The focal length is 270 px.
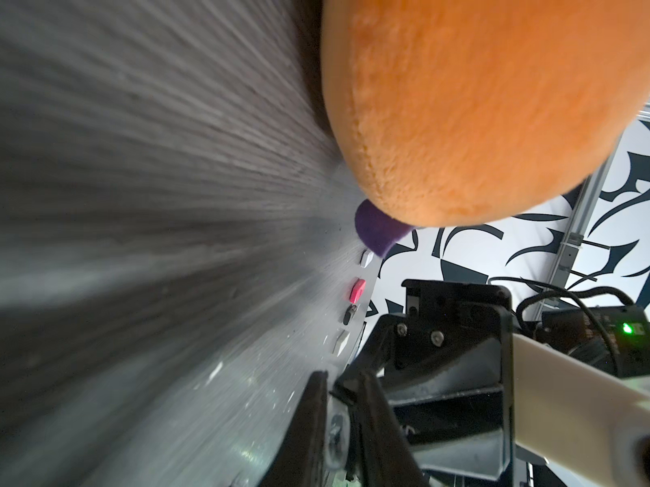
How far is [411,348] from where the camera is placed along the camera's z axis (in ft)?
0.472

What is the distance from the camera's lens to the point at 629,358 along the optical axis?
15.1 centimetres

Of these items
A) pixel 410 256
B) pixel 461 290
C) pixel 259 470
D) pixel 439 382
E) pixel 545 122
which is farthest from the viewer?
pixel 410 256

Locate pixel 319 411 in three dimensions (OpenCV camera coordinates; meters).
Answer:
(-0.001, 0.042, 0.075)

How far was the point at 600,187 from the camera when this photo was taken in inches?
25.26

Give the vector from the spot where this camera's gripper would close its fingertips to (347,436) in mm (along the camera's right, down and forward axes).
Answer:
(3, 15, 0)

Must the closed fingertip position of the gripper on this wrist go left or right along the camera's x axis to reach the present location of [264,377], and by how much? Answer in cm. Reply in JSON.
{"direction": "left", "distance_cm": 3.5}

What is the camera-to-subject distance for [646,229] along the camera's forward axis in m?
0.632

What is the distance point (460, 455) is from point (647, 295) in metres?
0.916

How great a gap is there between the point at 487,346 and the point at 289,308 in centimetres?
9.5

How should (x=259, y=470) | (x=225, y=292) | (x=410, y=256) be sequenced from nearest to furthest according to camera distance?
1. (x=225, y=292)
2. (x=259, y=470)
3. (x=410, y=256)

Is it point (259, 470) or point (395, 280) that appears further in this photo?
point (395, 280)

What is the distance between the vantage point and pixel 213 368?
0.295ft

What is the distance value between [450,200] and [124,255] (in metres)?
0.075

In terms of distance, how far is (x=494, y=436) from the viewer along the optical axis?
12.2cm

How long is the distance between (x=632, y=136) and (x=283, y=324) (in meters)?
0.960

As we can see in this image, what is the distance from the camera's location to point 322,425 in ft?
0.237

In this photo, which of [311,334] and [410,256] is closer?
[311,334]

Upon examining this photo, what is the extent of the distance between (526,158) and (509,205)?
0.016 meters

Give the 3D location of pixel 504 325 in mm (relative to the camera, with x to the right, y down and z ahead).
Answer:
(89, 38, 132)

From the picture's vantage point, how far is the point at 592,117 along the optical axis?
0.188 feet

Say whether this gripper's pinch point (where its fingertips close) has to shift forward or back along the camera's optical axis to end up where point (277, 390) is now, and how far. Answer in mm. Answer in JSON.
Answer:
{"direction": "forward", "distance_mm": 71}

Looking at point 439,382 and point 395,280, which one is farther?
point 395,280

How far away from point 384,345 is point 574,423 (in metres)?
0.083

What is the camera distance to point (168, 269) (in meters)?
0.059

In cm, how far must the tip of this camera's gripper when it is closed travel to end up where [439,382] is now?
4.6

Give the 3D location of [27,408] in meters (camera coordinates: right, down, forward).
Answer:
(-0.044, 0.023, 0.043)
